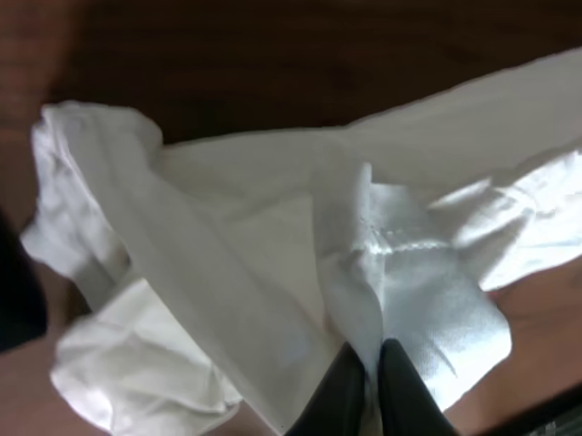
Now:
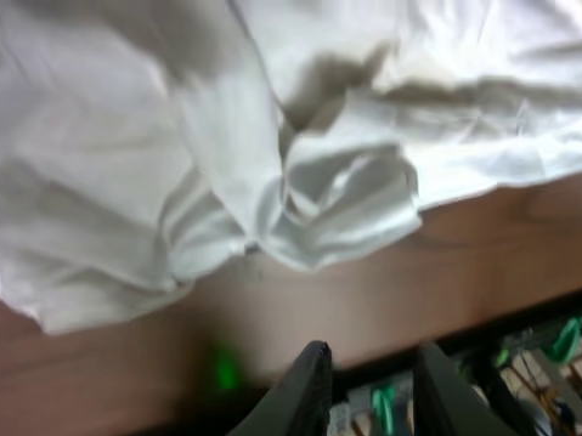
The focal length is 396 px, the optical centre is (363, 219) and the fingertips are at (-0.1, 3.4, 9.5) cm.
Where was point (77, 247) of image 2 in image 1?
[162, 385]
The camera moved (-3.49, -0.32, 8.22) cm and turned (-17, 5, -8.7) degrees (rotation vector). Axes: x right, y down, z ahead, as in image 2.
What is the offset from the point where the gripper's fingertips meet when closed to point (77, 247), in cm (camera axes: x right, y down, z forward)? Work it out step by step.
Match in image 1: (162, 385)
Lens distortion: small
With the camera's turn undone = (162, 385) rotated by (17, -5, 8.7) degrees = (117, 231)
Parallax in x = 117 - 77 = 40 px
Pixels from centre = 117 - 363 = -246 px
Depth = (focal length * move right - pixels from centre * move ahead) / parallax = (396 * (-3.49) - (-246) * 8.22) / 40 = (-1382.04 - (-2022.12)) / 40 = 640.08 / 40 = 16.0 cm
Right of the camera = (x - centre x) * depth / focal length = (77 - 363) * 16.0 / 396 = -11.6 cm
Down from the camera = (y - centre y) * depth / focal length = (247 - 219) * 16.0 / 396 = 1.1 cm
Offset = (right, down, depth) - fingertips = (-11.6, 1.1, 16.0) - (-0.1, 3.4, 9.5) = (-11.5, -2.3, 6.5) cm
Between the fingers? no
